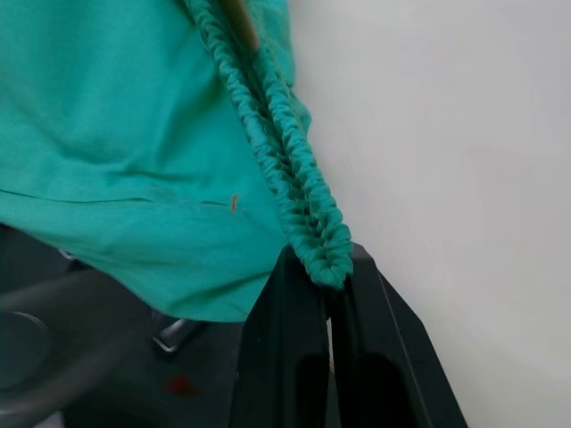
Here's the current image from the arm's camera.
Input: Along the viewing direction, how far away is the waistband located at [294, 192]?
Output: 8 centimeters
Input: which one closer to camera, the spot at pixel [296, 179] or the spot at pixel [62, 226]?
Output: the spot at pixel [296, 179]
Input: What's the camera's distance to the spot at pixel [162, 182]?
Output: 12 centimeters
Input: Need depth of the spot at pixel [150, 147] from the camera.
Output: 11 centimeters
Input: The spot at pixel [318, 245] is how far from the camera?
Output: 7 centimeters
